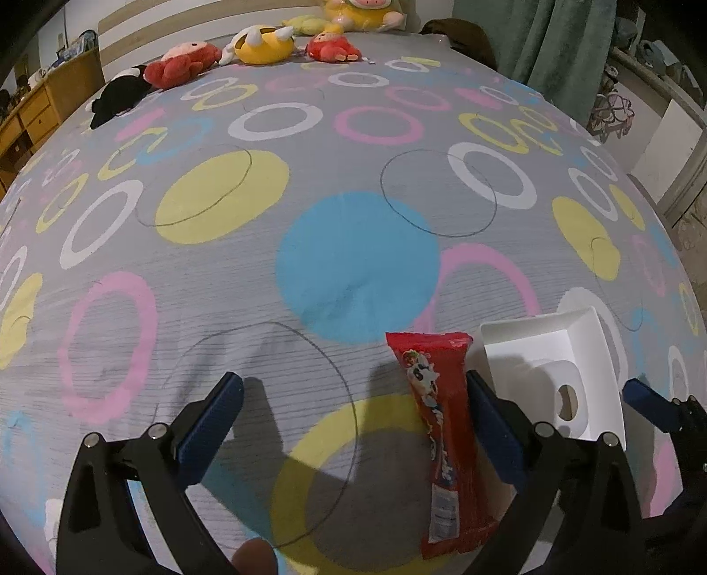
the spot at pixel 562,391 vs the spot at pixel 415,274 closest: spot at pixel 562,391
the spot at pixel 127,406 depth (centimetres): 10.0
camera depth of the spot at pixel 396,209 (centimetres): 17.9
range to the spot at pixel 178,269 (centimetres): 14.3
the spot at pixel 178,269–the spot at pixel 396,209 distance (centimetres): 14.9
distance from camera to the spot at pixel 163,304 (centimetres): 13.1
